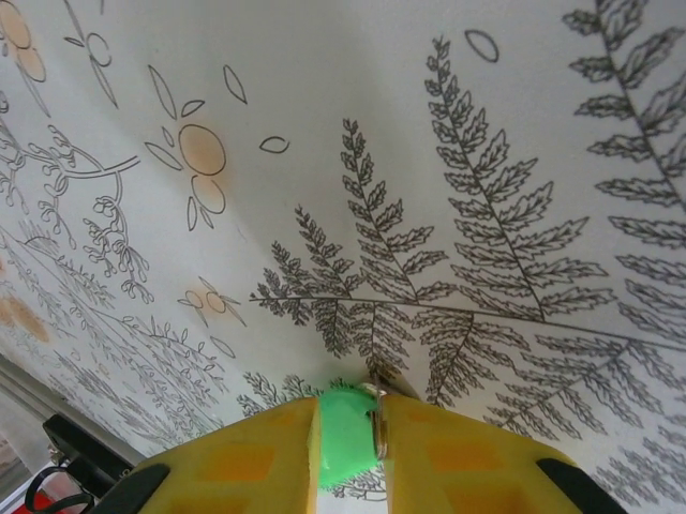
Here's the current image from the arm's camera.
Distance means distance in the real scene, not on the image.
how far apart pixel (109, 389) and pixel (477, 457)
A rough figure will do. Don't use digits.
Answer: Nineteen centimetres
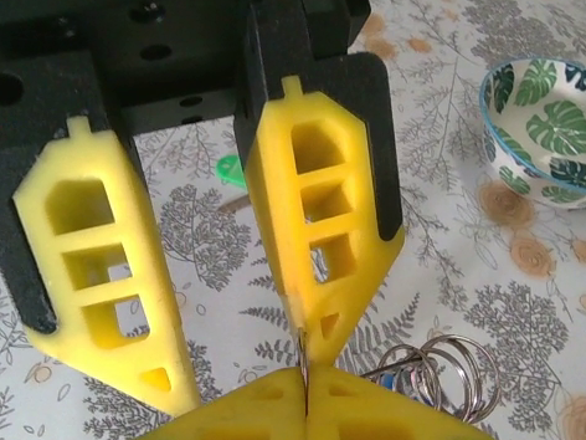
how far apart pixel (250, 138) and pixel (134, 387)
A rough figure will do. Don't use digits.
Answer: Six centimetres
